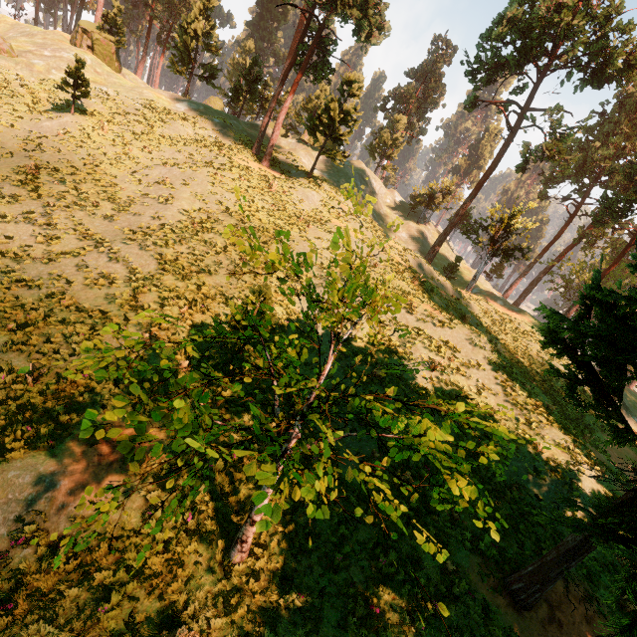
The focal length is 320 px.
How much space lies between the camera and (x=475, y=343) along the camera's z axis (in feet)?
54.5

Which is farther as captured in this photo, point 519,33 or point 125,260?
point 519,33

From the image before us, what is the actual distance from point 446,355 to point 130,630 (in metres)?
14.2

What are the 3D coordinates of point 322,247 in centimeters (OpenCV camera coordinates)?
(28, -450, 2014)

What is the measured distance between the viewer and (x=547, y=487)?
1138 centimetres

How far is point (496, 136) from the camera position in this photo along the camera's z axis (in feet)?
232

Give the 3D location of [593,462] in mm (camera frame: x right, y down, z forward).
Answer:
(11152, 5828, 12906)

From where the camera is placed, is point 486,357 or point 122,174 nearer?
point 486,357

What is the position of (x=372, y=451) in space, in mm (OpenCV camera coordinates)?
(1784, 4371, 10477)

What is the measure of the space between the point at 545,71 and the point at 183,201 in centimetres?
3285

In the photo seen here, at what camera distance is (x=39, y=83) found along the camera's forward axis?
84.3 ft

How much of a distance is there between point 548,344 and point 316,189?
23246 mm

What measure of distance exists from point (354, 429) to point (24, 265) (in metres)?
14.5

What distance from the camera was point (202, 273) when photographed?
14.6 m

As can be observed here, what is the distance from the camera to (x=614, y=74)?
86.9 feet

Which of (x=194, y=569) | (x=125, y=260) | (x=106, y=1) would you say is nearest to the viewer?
(x=194, y=569)

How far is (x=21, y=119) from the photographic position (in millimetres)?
21516

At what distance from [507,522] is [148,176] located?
24.7 m

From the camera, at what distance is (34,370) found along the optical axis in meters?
9.17

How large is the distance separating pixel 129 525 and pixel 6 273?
1129 centimetres

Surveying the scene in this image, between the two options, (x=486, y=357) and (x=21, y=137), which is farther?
(x=21, y=137)

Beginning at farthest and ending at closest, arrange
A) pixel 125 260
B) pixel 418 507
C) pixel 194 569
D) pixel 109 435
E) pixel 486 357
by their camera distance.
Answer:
pixel 486 357 > pixel 125 260 > pixel 418 507 > pixel 194 569 > pixel 109 435

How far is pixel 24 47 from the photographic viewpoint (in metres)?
29.8
